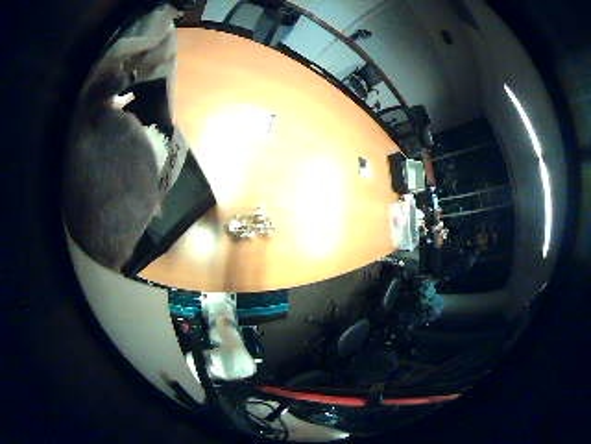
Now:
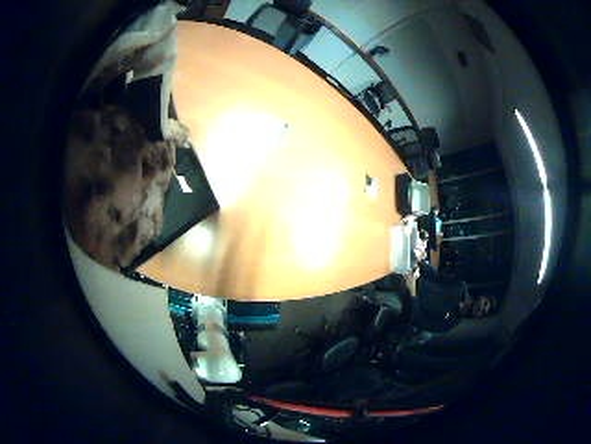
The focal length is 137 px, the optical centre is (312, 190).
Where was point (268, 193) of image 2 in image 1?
[263, 184]
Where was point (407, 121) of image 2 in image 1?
[395, 101]
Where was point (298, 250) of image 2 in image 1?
[299, 237]
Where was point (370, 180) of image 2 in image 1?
[363, 162]
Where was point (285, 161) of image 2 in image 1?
[276, 151]
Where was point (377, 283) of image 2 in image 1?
[382, 263]
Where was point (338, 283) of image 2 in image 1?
[343, 267]
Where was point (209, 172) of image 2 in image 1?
[203, 171]
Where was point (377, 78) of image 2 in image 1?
[361, 61]
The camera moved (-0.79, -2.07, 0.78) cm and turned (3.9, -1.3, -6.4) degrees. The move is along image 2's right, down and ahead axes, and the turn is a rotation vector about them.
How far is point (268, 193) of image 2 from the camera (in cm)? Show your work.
Same point in image 1: (263, 184)
Lens distortion: small
Without the rotation = (263, 184) rotated by (-3.9, 1.3, 6.4) degrees = (267, 188)
Parallax in y = 188 - 193 = -5 px, too small to triangulate
Depth: about 52.5 cm
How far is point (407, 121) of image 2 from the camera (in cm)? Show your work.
Same point in image 1: (395, 101)
Lens distortion: too large to triangulate
Depth: about 252.1 cm
